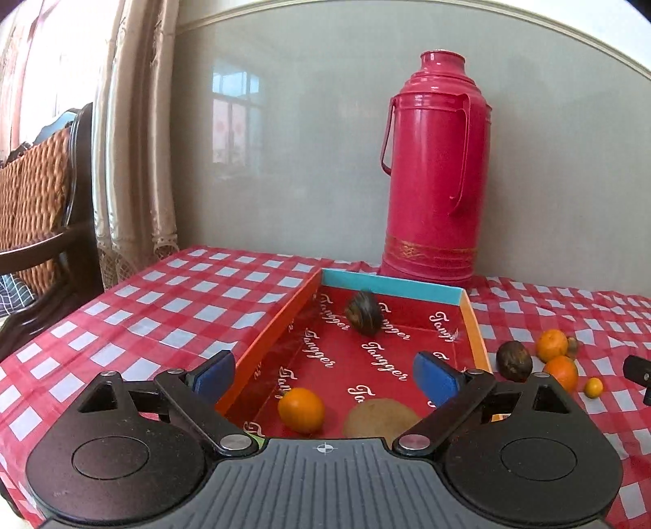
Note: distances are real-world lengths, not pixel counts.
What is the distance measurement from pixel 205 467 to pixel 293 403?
14.9 cm

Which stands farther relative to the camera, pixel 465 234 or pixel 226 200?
pixel 226 200

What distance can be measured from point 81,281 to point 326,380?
670 mm

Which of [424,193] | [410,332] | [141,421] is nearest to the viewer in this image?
[141,421]

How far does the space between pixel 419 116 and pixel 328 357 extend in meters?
0.31

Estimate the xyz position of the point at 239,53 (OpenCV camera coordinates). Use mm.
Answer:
(-175, -466, 478)

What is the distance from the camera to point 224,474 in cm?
4.9

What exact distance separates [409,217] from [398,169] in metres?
0.07

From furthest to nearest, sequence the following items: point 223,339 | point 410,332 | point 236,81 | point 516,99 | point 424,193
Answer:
point 236,81 → point 516,99 → point 424,193 → point 410,332 → point 223,339

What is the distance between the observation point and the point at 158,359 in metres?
0.26

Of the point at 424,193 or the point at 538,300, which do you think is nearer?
the point at 424,193

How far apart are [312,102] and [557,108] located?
18.34 inches

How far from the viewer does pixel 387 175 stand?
1.649 ft

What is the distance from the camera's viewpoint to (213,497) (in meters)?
0.04

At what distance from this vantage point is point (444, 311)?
0.32 meters

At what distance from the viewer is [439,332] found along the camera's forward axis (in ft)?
1.06

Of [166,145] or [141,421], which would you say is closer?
[141,421]

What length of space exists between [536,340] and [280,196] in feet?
1.61

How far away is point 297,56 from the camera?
459 millimetres

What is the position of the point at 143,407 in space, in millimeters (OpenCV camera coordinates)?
(-59, 41, 79)

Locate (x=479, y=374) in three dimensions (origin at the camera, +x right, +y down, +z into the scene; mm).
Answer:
(53, 32, 92)

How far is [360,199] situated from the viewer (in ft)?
1.74

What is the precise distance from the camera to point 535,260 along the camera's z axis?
47.8 cm
